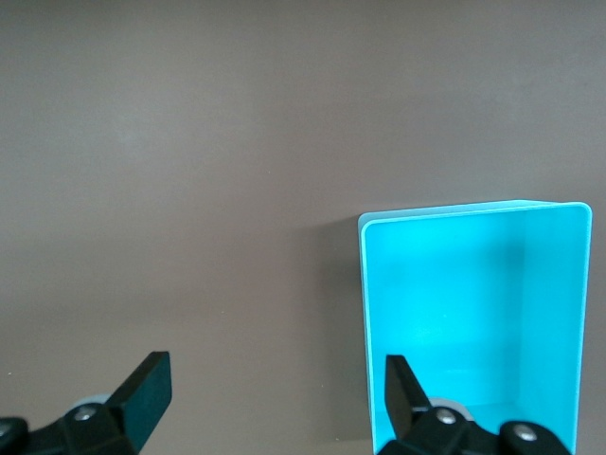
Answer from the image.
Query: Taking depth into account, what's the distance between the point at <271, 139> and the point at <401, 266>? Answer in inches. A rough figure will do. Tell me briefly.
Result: Around 10 in, point to point.
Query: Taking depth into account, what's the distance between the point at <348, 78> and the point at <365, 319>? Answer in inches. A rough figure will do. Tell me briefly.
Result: Around 11 in, point to point.
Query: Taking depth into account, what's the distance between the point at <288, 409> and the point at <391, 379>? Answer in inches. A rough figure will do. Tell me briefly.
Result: Around 18 in, point to point.
